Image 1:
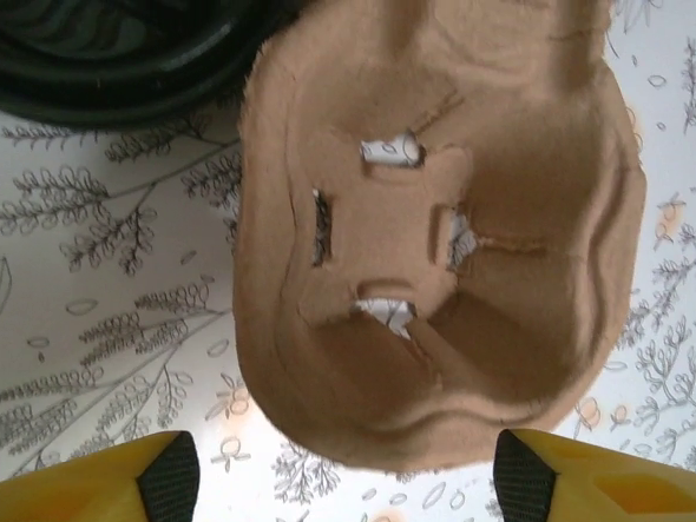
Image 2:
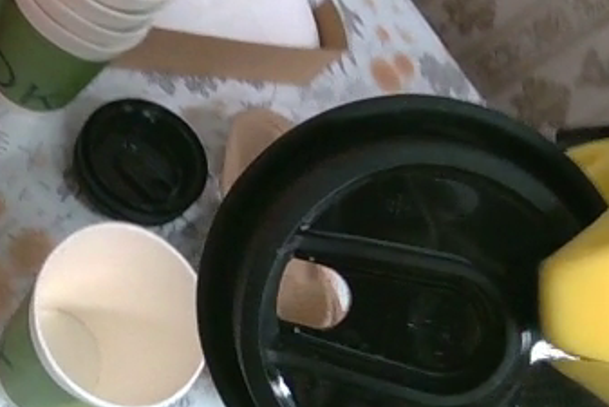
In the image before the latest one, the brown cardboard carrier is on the right.
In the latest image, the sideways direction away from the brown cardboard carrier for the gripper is right.
